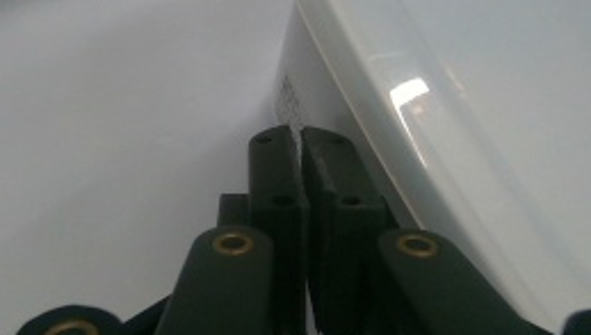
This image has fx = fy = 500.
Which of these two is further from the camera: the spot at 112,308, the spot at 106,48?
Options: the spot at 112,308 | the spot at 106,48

the spot at 106,48

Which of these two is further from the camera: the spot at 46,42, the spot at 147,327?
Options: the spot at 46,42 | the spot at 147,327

the spot at 46,42

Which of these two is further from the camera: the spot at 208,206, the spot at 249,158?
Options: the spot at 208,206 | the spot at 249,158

the spot at 208,206

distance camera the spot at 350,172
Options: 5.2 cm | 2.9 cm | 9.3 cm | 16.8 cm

9.3 cm

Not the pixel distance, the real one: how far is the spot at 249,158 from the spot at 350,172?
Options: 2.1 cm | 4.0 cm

2.1 cm

